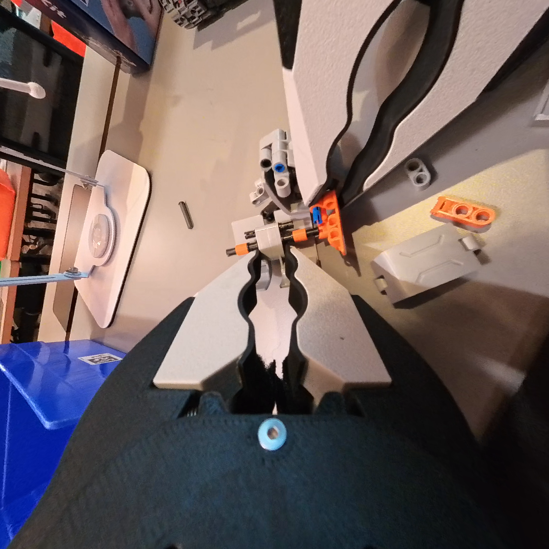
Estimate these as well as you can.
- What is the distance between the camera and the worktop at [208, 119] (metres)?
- 0.221 metres
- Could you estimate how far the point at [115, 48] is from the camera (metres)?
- 0.261 metres
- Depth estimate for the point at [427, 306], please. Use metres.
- 0.118 metres
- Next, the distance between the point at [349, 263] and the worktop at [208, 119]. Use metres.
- 0.196 metres
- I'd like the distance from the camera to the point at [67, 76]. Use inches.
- 39.6 inches
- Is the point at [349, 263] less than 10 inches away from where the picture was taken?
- yes
